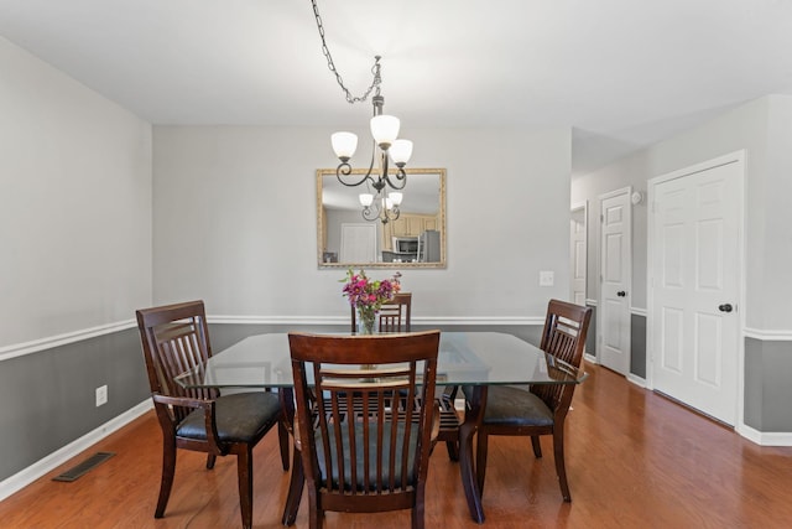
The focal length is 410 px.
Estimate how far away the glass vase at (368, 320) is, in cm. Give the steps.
Endpoints: (367, 307), (367, 334)
Real size ≈ 14.5 cm
Size in the image = 334 - 307 = 27 px
Depth = focal length · real size / size in the image = 410 · 14.5 / 27 = 220.2 cm
